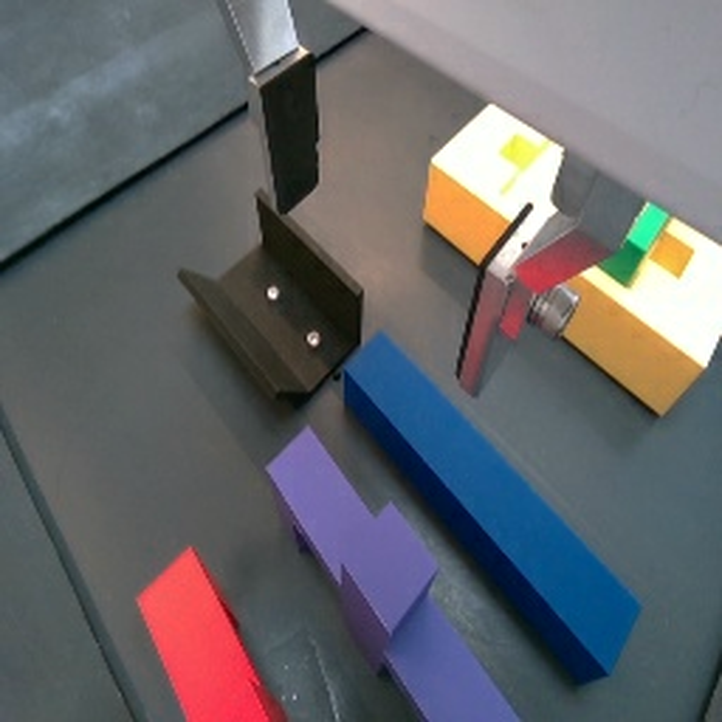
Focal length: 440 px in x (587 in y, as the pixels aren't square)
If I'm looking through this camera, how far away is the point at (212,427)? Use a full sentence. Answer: The point at (212,427) appears at a camera distance of 32.5 centimetres.
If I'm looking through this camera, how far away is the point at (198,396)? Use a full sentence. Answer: The point at (198,396) appears at a camera distance of 33.6 centimetres.
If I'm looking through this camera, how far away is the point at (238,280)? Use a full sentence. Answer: The point at (238,280) appears at a camera distance of 37.8 centimetres.
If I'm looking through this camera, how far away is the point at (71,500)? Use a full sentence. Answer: The point at (71,500) appears at a camera distance of 29.9 centimetres.
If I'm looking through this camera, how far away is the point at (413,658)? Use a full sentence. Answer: The point at (413,658) appears at a camera distance of 20.0 centimetres.
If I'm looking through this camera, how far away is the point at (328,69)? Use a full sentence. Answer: The point at (328,69) appears at a camera distance of 53.2 centimetres.
